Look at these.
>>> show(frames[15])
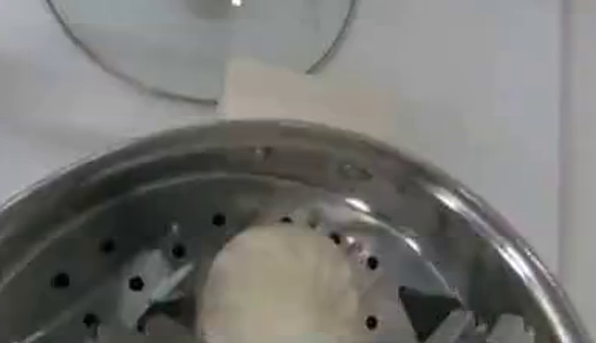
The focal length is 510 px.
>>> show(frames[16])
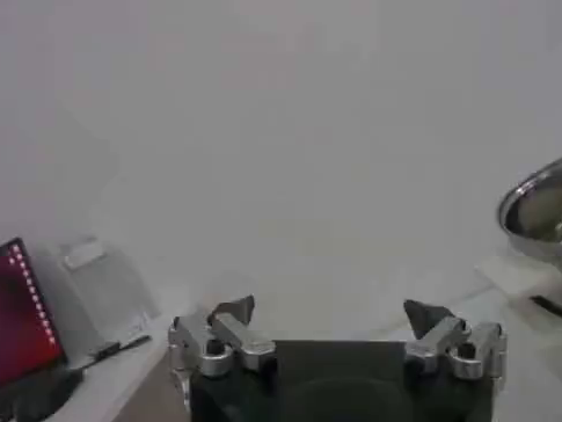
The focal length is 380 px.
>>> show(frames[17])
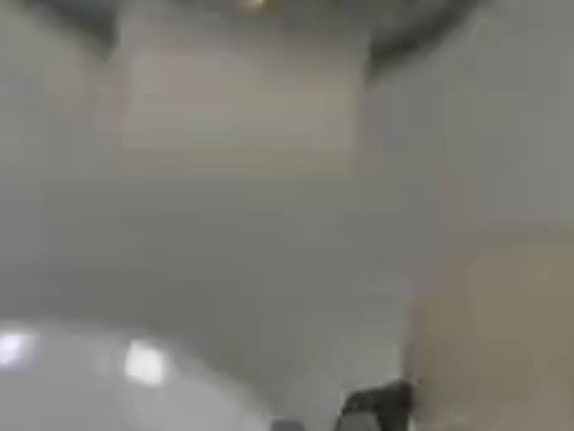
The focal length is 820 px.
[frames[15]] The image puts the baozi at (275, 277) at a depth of 194 mm.
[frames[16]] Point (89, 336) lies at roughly 790 mm from the camera.
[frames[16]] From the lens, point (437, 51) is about 578 mm away.
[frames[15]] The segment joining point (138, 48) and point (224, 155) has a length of 233 mm.
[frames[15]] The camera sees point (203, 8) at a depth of 427 mm.
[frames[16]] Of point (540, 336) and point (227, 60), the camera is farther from point (227, 60).
